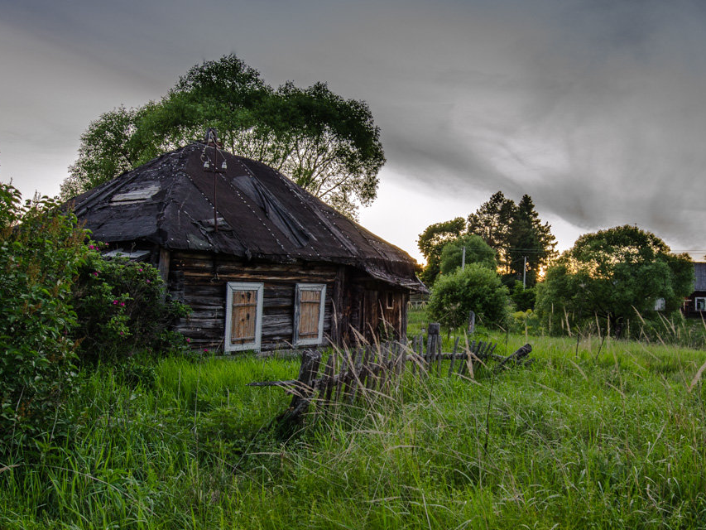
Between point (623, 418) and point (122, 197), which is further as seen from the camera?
point (122, 197)

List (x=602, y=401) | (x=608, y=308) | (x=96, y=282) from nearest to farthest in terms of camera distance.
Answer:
(x=602, y=401), (x=96, y=282), (x=608, y=308)

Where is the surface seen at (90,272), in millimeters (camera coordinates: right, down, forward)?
(-3565, 94, 5822)

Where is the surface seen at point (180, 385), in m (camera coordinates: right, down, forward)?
(-2.00, 1.39, 4.98)

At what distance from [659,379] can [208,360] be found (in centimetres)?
637

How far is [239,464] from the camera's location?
3299mm

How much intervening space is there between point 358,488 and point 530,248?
48660 millimetres

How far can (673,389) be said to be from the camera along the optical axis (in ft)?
13.6

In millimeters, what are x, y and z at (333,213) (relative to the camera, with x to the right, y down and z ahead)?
(-696, -1786, 15002)

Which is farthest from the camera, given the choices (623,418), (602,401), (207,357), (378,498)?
(207,357)

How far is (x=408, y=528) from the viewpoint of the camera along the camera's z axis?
2219 mm

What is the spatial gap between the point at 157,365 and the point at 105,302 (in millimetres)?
1092

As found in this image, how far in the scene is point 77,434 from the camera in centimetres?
317

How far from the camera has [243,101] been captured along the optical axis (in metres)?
24.2

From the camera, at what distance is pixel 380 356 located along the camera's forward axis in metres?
4.37

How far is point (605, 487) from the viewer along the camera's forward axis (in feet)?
8.12

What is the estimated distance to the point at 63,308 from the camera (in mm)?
3094

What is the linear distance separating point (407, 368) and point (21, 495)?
3.14 m

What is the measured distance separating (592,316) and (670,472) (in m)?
24.3

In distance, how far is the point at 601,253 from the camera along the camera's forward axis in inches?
923

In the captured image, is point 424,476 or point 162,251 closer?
point 424,476

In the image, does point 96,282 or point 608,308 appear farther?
point 608,308

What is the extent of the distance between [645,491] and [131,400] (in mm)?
3920
